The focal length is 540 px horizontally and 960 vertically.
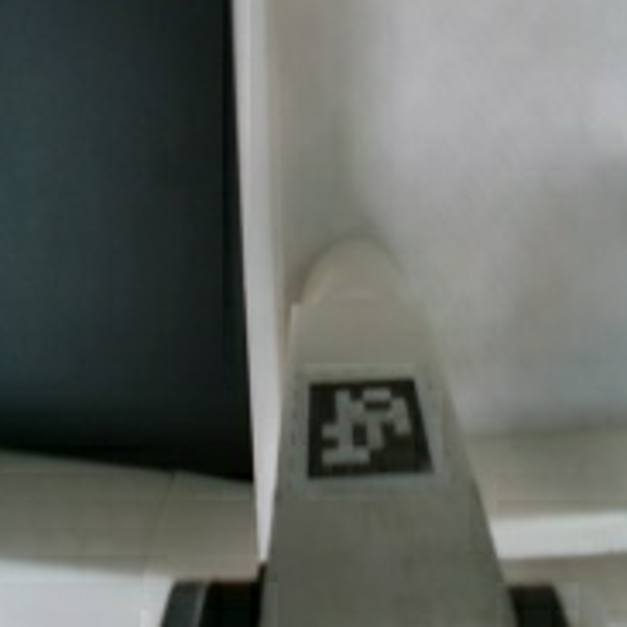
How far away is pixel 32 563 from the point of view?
0.140 metres

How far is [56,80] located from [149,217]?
0.029 meters

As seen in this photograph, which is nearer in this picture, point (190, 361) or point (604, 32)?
point (604, 32)

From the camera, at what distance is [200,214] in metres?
0.148

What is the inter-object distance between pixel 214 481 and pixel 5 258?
66 millimetres

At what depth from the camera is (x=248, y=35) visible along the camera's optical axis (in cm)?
13.6

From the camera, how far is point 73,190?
148mm

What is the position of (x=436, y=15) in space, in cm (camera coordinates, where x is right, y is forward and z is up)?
(3.1, 13.6, 4.2)

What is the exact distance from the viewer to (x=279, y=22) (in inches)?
5.44

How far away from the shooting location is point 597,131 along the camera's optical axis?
0.459 ft

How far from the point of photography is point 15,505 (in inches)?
5.95

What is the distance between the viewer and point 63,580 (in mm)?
140

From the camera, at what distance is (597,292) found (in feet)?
0.486

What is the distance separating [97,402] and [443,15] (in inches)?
4.46

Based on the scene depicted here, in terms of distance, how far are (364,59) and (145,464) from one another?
9.2 cm

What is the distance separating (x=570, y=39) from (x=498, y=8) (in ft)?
0.063

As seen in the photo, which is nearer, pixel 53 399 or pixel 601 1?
pixel 601 1

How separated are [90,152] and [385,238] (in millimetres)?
79

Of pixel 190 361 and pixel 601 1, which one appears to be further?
pixel 190 361

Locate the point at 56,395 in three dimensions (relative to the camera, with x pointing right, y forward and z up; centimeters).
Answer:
(-7.4, 16.0, -1.3)

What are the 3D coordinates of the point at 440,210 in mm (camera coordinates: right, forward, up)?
(34, 146, 16)
